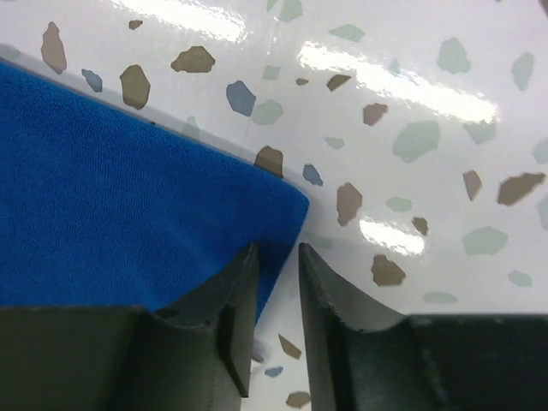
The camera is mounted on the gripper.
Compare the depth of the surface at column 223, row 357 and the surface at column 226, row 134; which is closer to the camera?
the surface at column 223, row 357

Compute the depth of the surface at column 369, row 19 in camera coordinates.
5.2 in

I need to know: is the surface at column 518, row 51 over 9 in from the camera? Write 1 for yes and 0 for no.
0

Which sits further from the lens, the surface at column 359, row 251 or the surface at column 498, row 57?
the surface at column 359, row 251

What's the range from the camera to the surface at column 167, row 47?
5.7 in

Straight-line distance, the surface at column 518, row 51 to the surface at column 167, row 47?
5.7 in

